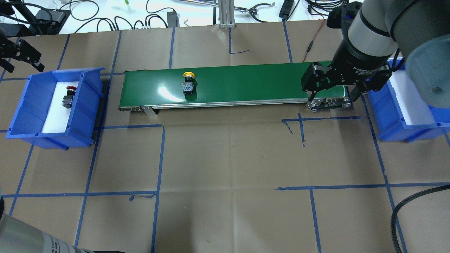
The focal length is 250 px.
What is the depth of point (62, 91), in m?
0.945
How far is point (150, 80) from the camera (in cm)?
90.0
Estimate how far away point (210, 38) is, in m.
1.051
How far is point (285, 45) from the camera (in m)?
1.015
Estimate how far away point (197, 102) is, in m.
0.853
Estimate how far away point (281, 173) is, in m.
0.798
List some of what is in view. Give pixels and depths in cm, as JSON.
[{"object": "red black power wire", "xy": [310, 46], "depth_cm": 100.1}, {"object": "aluminium frame post", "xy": [226, 8], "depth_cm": 97.8}]
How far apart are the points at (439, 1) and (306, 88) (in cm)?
25.7
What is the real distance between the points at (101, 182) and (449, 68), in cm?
89.5
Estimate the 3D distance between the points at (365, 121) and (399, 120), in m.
0.147
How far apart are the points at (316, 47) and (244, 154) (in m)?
0.541
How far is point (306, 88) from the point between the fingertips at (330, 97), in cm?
8.8
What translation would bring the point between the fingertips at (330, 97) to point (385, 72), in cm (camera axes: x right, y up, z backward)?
5.6, 3.3, 9.6
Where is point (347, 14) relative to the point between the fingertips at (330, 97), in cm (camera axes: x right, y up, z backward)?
-2.5, 12.3, 12.3
